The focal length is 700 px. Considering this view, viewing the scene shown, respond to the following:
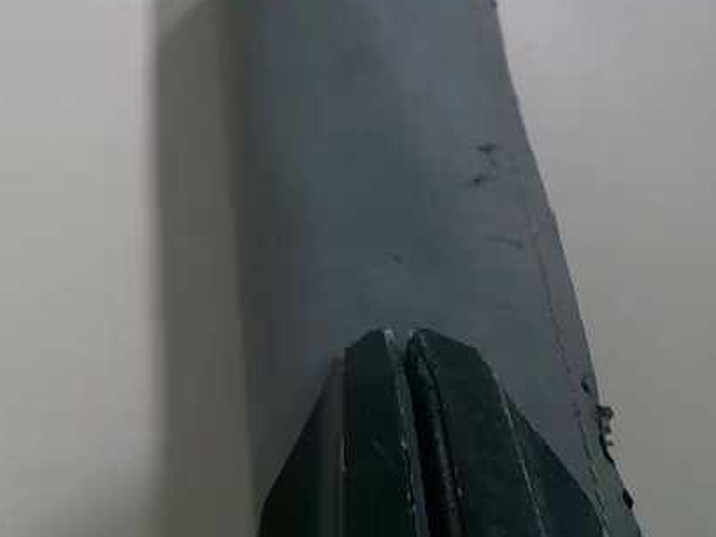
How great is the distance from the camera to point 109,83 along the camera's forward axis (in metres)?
0.14

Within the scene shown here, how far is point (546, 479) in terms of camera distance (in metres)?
0.07

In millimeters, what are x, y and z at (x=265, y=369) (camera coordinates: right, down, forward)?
(-14, 15, 105)

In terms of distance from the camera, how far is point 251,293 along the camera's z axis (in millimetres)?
111

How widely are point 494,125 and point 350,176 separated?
3.0 centimetres

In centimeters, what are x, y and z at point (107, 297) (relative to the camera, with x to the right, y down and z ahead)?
(-4.6, 0.5, 12.5)

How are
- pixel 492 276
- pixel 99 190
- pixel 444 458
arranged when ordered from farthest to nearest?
pixel 99 190 > pixel 492 276 > pixel 444 458

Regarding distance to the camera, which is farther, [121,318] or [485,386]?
[121,318]

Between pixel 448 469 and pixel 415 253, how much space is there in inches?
1.94

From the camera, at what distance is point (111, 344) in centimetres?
12.2

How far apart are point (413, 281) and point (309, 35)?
0.05 metres

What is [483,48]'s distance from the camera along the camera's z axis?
0.435ft

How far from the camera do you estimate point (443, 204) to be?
4.46 inches

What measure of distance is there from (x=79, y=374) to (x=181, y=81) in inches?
2.61

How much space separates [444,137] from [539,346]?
38 mm

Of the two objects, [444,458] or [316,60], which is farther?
[316,60]

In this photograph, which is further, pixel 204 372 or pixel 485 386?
pixel 204 372

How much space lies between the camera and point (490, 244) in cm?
11.3

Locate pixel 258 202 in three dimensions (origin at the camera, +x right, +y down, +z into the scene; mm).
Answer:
(-16, -11, 114)

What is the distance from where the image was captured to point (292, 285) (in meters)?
0.11

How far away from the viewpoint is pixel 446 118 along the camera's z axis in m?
0.12

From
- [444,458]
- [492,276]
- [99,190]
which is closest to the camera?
[444,458]

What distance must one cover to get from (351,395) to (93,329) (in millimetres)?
67
